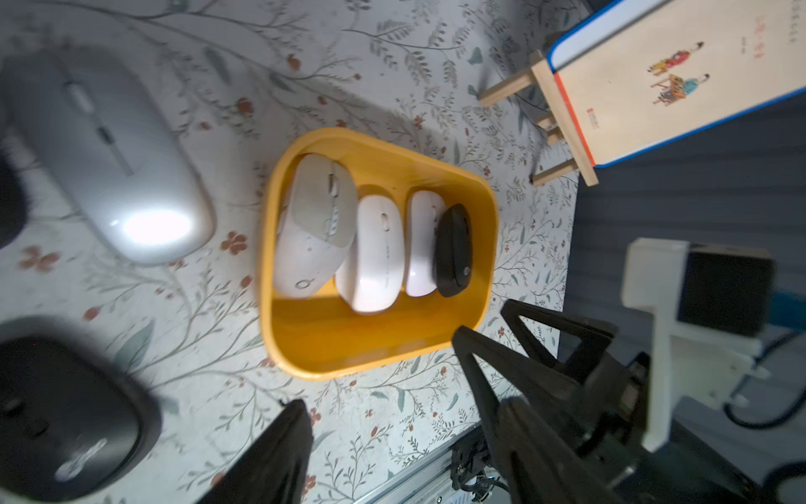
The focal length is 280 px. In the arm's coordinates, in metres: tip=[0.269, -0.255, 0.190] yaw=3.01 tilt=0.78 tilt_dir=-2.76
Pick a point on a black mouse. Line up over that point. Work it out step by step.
Black mouse: at (454, 247)
Going straight down, the gripper lands at: (259, 299)
Gap right in the image ≈ 0.167 m
Gap up in the image ≈ 0.031 m
Image right, in the arm's axes = (cos(yaw), sin(yaw)) = (cos(3.01), sin(3.01)) = (-0.991, 0.131)
Image up, in the arm's axes = (-sin(yaw), cos(yaw)) = (-0.131, -0.991)
Move = gap right * image right + gap up * image up = 0.167 * (-0.991, 0.131) + 0.031 * (-0.131, -0.991) = (-0.170, -0.009) m
New position = tip + move = (0.269, -0.255) + (-0.170, -0.009) = (0.099, -0.264) m
Length of the move = sqrt((-0.170)^2 + (-0.009)^2) = 0.170 m
Lined up before moving (within 0.02 m)? 0.170 >= 0.02, so no
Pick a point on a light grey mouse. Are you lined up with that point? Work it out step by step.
Light grey mouse: at (88, 118)
Going straight down, the gripper lands at: (259, 299)
Gap right in the image ≈ -0.080 m
Gap up in the image ≈ 0.107 m
Image right, in the arm's axes = (cos(yaw), sin(yaw)) = (cos(3.01), sin(3.01)) = (-0.991, 0.131)
Image up, in the arm's axes = (-sin(yaw), cos(yaw)) = (-0.131, -0.991)
Move = gap right * image right + gap up * image up = -0.080 * (-0.991, 0.131) + 0.107 * (-0.131, -0.991) = (0.065, -0.117) m
New position = tip + move = (0.269, -0.255) + (0.065, -0.117) = (0.334, -0.372) m
Length of the move = sqrt(0.065^2 + (-0.117)^2) = 0.134 m
Lined up (within 0.02 m)? 0.134 >= 0.02, so no
